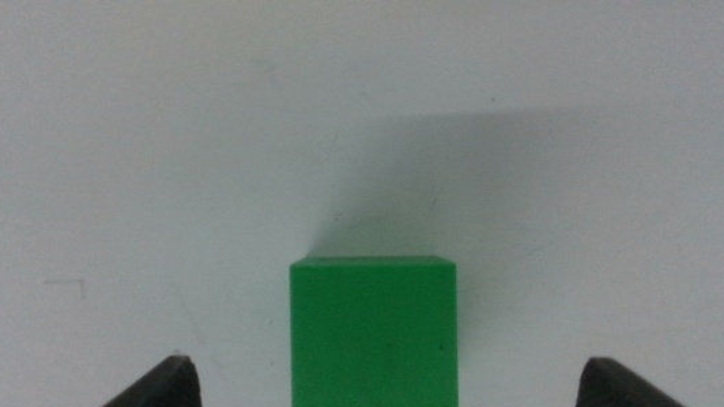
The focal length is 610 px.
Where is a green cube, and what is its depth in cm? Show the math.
Pixel: (373, 304)
Edges: (291, 345), (455, 343)
Size in pixels = sqrt((455 - 291)^2 + (345 - 343)^2) = 164 px
True size: about 4.9 cm
Depth = focal length * true size / size in pixels = 610 * 4.9 / 164 = 18.2 cm
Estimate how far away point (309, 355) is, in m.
0.18
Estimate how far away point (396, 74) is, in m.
0.23
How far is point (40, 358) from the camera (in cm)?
23.0
